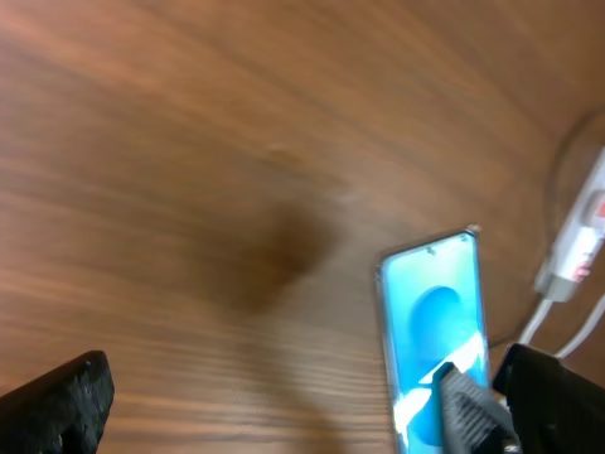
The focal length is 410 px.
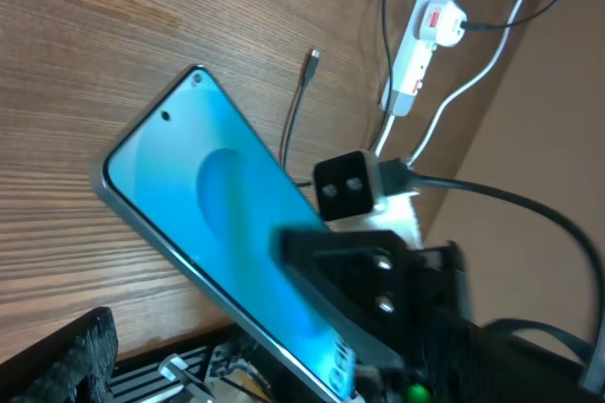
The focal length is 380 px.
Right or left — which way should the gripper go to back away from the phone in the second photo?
right
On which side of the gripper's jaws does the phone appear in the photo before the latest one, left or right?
right
